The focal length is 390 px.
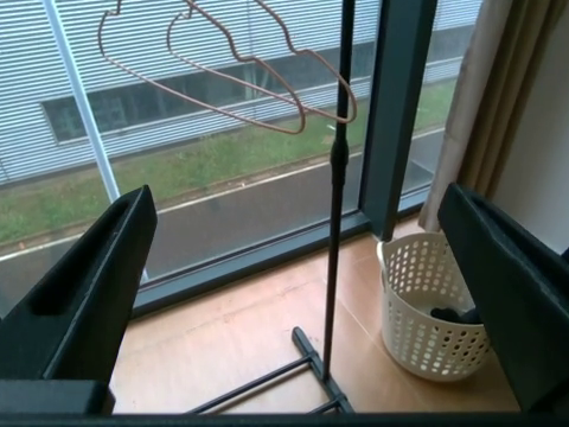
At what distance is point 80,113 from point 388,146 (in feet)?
3.44

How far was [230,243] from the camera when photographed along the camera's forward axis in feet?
4.93

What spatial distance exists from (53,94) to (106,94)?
0.13m

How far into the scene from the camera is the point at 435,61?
1442mm

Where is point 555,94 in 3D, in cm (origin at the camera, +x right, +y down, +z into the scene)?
(93.0, -41.1, 136.1)

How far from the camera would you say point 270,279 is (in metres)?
1.53

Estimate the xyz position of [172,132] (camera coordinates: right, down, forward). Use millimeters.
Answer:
(-344, -247, 1168)

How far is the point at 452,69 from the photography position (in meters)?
1.50

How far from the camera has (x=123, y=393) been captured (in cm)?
118.8

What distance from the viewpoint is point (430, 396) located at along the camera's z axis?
3.928 feet

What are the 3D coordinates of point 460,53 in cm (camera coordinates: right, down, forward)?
(65.9, -60.1, 147.7)

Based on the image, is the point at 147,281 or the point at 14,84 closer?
the point at 14,84

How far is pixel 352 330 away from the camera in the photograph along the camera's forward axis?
1.37 m

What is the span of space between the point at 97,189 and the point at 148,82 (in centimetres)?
36.0

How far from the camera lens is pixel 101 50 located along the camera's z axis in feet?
3.16

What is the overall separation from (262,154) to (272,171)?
8.4 centimetres

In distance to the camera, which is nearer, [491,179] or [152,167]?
[152,167]

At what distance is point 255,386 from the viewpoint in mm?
1204

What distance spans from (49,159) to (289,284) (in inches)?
36.32

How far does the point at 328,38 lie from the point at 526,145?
87.2 centimetres
